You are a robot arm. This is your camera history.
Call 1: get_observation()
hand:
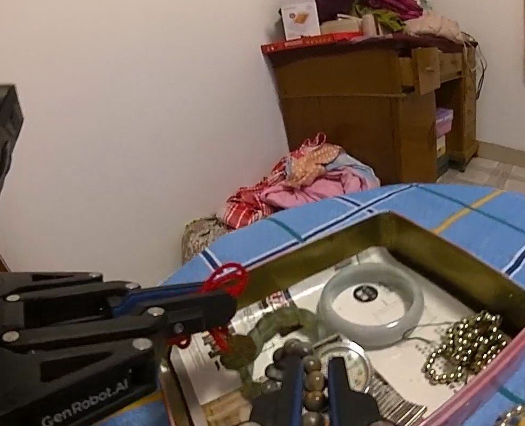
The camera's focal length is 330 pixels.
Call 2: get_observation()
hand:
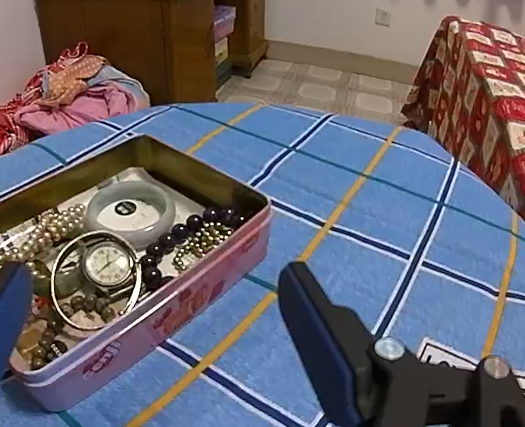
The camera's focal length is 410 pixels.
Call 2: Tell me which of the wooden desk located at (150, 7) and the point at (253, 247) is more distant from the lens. the wooden desk located at (150, 7)
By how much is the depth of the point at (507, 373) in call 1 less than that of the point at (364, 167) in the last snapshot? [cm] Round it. 27 centimetres
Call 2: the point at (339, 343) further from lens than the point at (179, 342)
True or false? false
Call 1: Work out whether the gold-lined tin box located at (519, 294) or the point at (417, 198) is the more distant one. the point at (417, 198)
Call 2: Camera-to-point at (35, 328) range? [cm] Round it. 23 centimetres
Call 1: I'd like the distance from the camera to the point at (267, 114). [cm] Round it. 139 centimetres
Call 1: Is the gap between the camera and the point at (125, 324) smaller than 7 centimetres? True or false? false
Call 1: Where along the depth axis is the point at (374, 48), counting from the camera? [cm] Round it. 98 centimetres
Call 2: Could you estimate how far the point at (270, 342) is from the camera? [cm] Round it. 25 centimetres
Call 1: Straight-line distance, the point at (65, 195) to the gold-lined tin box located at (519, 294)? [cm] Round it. 110 centimetres
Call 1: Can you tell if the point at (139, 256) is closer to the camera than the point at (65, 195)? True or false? false
